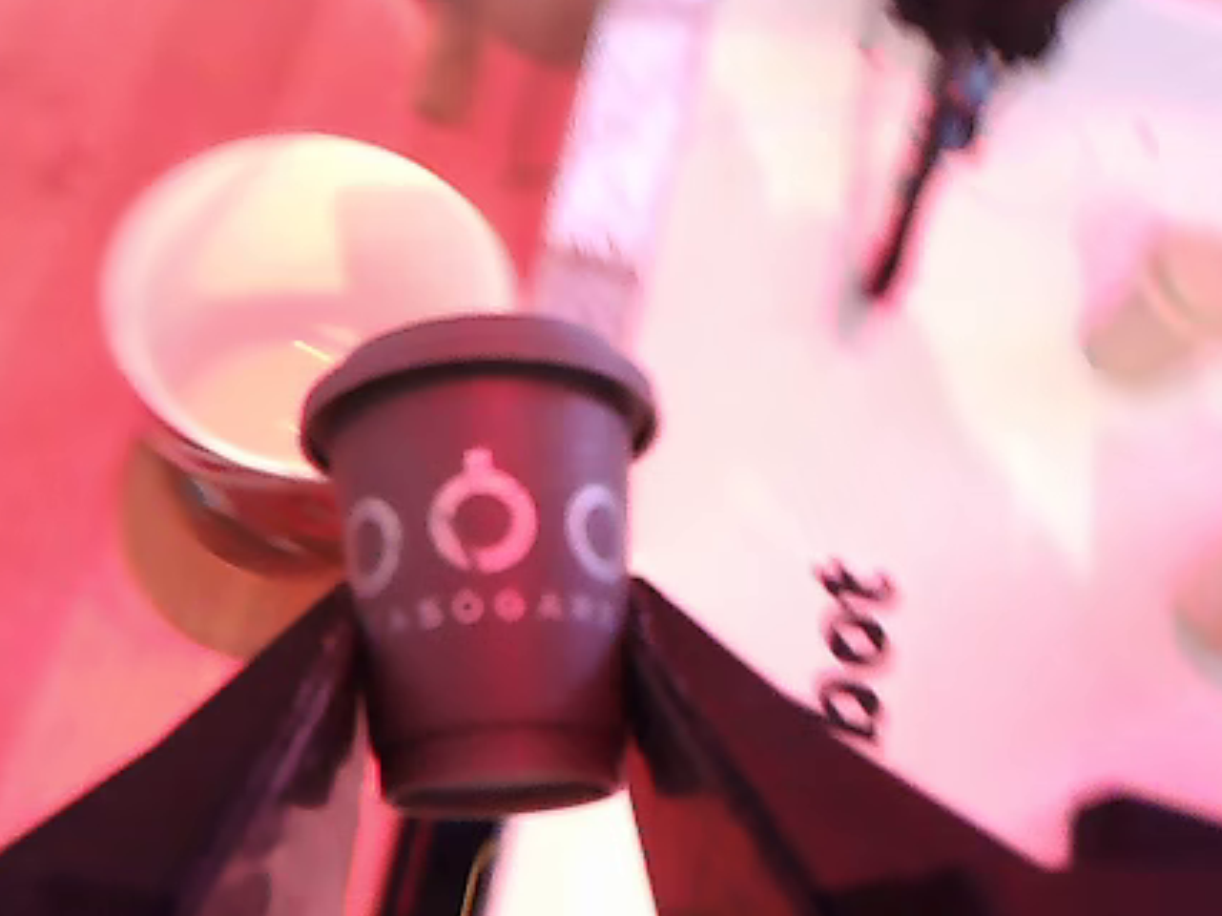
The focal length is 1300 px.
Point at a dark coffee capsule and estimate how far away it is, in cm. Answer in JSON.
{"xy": [485, 551], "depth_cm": 10.7}
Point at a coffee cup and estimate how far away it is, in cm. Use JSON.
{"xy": [299, 307], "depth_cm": 31.5}
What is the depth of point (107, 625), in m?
0.302
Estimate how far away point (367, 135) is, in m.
0.388
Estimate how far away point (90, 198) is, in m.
0.362
